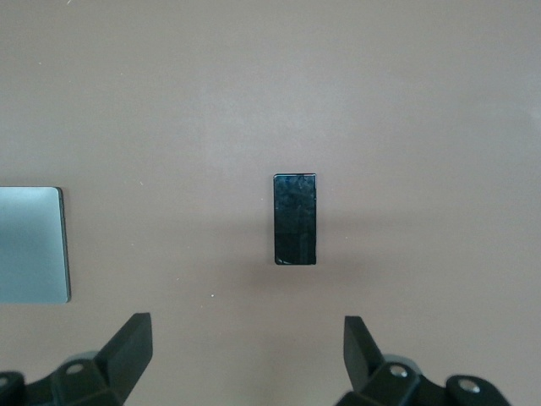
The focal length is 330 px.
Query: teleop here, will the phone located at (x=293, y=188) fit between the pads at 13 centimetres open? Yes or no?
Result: Yes
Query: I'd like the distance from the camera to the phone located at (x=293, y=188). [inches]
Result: 21.9 inches
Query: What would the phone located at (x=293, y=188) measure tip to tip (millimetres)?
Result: 156 millimetres
